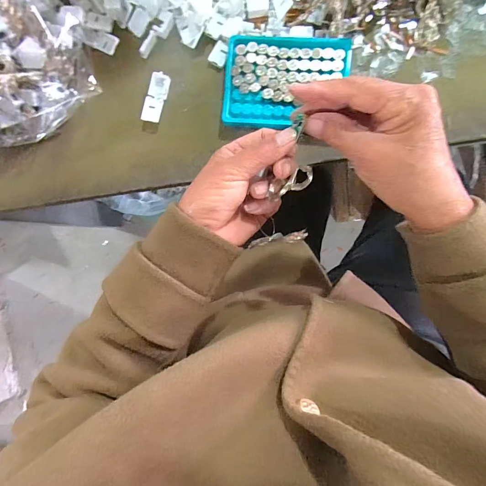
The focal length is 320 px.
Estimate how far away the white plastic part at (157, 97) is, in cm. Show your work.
Endpoints: (162, 72), (148, 122)
True span ≈ 5.9 cm
Span in the image = √((162 − 148)² + (122 − 72)²) = 52 px
Distance from the camera = focal length × true span ÷ span in the image = 320 × 5.9 ÷ 52 = 36.3 cm
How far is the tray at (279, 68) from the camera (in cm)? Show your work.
Endpoints: (225, 72), (350, 72)
True span ≈ 13.7 cm
Span in the image = 350 − 225 = 125 px
Distance from the camera = focal length × true span ÷ span in the image = 320 × 13.7 ÷ 125 = 35.1 cm
